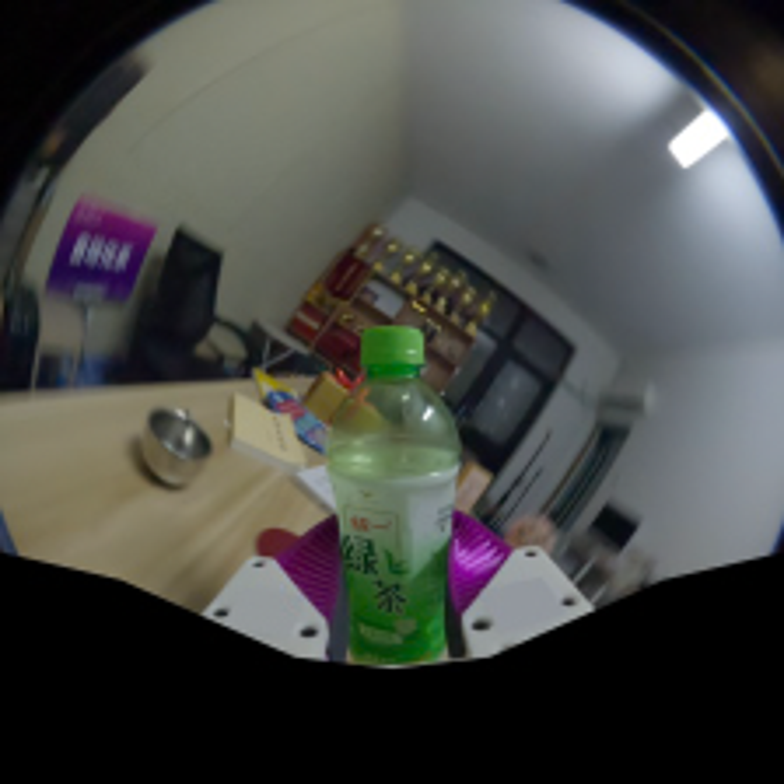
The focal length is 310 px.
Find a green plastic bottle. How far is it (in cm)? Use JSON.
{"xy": [390, 491], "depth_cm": 9.2}
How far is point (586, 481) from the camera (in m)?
3.050
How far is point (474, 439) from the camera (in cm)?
356.5
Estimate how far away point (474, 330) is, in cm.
325.5
